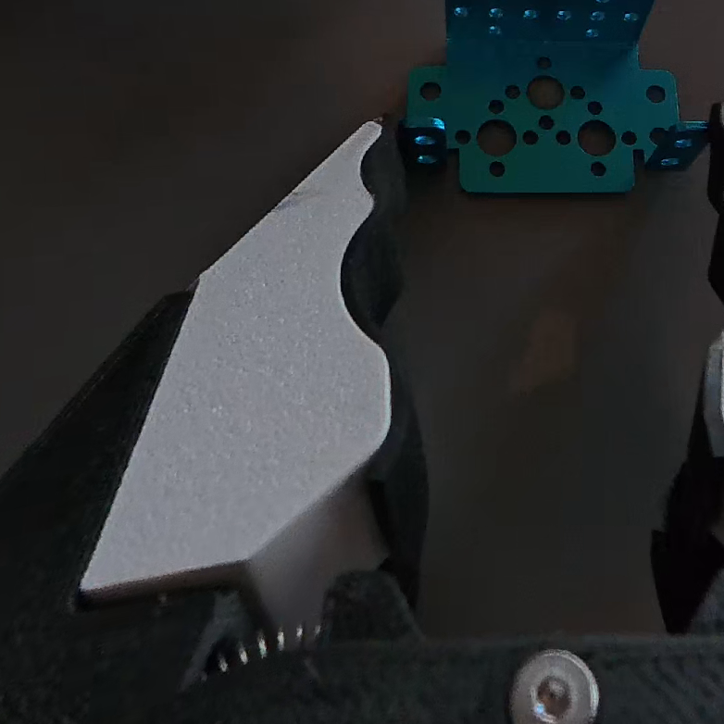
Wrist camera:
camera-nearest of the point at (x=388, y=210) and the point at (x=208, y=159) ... The point at (x=388, y=210)
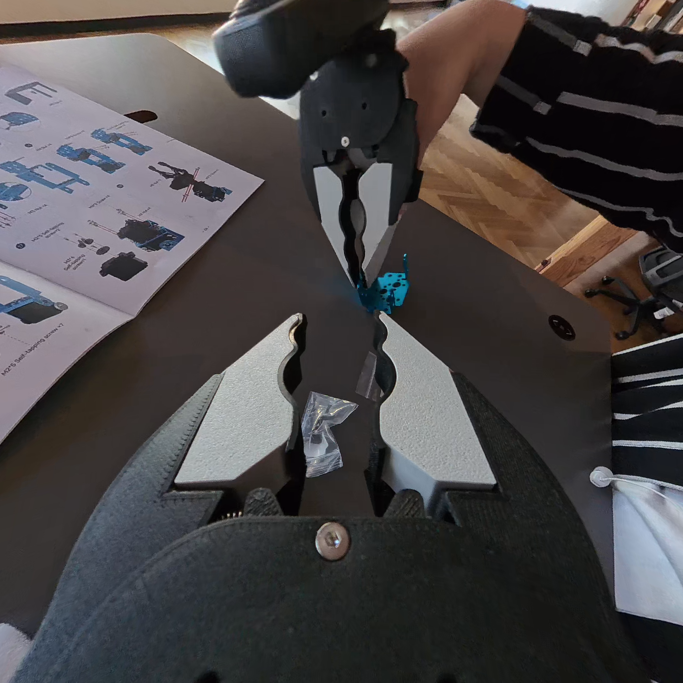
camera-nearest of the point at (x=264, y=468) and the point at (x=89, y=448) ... The point at (x=264, y=468)
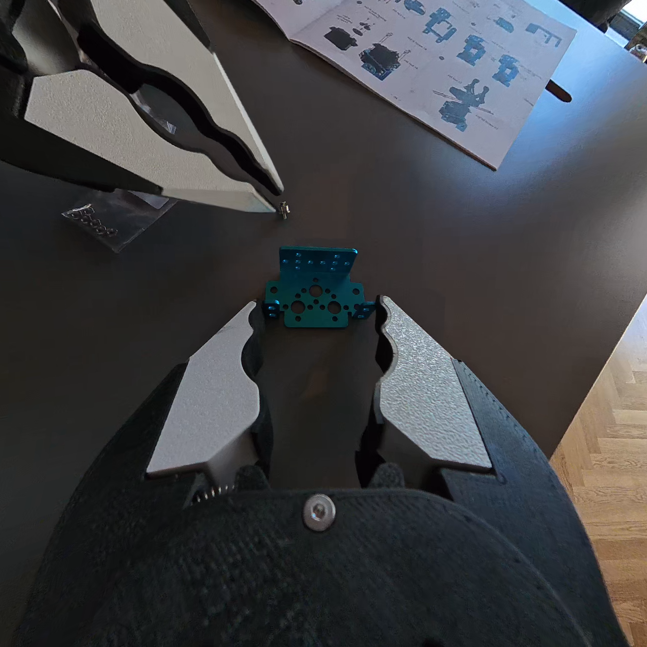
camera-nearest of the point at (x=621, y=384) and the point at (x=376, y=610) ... The point at (x=376, y=610)
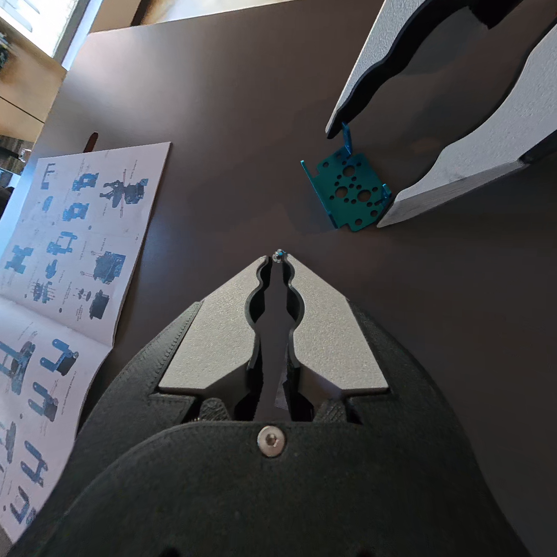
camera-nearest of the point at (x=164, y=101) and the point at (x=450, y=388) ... The point at (x=450, y=388)
